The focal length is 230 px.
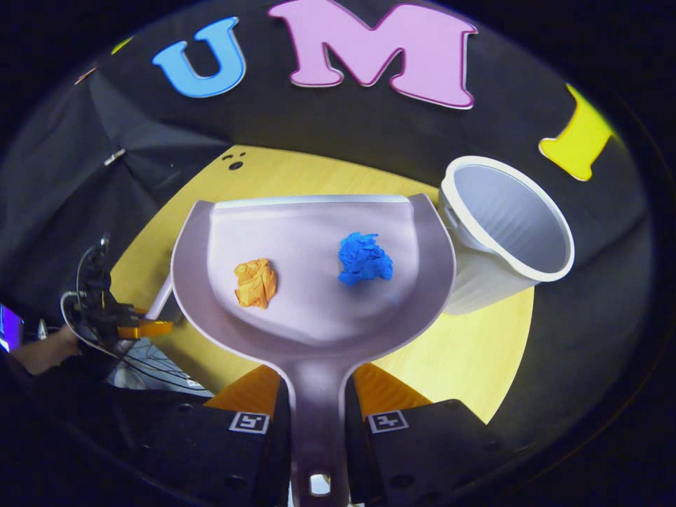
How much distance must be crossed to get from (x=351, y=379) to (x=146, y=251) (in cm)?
43.6

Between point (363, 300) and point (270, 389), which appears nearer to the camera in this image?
point (270, 389)

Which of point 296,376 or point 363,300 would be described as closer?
point 296,376

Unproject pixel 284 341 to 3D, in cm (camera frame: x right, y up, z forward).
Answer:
(-3.6, -6.9, 14.2)

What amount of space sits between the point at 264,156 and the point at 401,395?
1.669 ft

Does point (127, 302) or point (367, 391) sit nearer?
point (367, 391)

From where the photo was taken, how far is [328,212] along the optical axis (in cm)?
18.2

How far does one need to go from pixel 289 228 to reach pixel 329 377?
0.130 m

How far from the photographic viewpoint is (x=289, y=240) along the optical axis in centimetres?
17.7

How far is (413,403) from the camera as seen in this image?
0.251ft

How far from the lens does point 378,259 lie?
0.553 ft

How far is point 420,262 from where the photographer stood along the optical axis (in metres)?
0.170

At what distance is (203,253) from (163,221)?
30.6 cm

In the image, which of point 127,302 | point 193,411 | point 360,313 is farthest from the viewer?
point 127,302

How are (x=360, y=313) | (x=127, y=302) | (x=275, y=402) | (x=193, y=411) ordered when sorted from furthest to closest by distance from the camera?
(x=127, y=302), (x=360, y=313), (x=275, y=402), (x=193, y=411)

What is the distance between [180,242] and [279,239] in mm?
80

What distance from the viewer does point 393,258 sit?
173 mm

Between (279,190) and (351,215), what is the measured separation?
253mm

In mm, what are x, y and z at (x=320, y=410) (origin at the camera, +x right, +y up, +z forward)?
(-6, -85, 83)

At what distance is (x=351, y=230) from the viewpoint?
0.180 m

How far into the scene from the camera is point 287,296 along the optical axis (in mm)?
161

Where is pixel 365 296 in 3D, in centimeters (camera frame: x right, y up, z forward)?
(2.1, -3.6, 16.1)

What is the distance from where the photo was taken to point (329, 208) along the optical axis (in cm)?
18.2
